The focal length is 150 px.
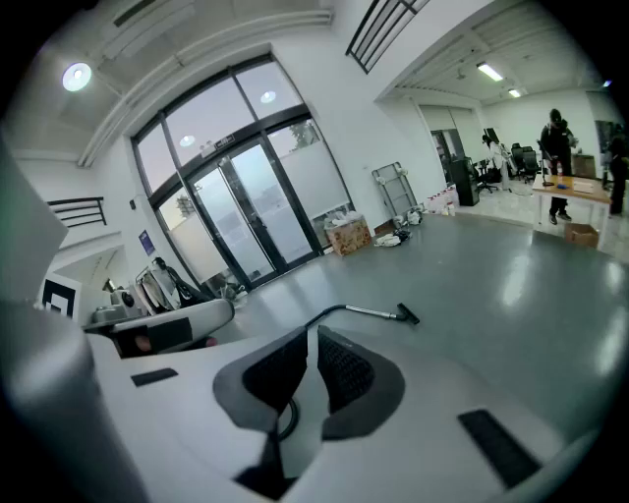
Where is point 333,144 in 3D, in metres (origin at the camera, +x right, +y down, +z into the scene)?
(0.346, -1.839, 2.143)

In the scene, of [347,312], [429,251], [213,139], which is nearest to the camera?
[347,312]

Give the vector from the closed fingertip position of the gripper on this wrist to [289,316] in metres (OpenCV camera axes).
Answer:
(-0.251, 0.623, 1.471)

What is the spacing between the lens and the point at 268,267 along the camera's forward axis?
2713mm

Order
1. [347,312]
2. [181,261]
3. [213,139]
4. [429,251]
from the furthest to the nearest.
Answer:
[181,261] > [213,139] > [429,251] > [347,312]

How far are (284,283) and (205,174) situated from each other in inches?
93.39

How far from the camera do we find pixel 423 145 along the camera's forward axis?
2250mm

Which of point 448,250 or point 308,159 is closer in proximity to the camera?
point 448,250

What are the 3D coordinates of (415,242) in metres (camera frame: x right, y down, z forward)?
(1.368, -0.180, 1.772)

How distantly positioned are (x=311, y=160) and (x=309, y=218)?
1038 mm

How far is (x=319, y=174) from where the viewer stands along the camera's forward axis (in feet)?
8.04

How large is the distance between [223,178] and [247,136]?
0.82m

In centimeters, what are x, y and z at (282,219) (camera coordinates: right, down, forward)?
(-52.7, -62.8, 254.2)

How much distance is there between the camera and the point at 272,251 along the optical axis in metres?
2.64

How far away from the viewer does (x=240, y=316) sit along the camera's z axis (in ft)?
6.56

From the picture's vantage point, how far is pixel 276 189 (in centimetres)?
238.6

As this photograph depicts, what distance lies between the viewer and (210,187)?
7.172ft

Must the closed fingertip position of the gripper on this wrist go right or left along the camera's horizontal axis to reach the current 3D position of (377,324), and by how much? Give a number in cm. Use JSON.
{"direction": "right", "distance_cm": 49.8}

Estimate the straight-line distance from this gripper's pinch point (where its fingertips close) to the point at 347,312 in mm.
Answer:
1296

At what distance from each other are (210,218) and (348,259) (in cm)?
245.6

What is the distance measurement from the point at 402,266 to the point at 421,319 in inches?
28.67

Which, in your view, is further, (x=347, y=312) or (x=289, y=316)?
(x=289, y=316)

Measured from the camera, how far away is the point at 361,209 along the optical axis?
2.47 m

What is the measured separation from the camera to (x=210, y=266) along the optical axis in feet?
8.43

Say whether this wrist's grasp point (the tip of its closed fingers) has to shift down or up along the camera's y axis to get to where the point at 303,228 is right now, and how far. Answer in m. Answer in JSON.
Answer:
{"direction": "up", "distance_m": 0.536}

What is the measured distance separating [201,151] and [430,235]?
12.573 ft

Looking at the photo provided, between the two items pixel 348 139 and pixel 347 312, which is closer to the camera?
pixel 347 312
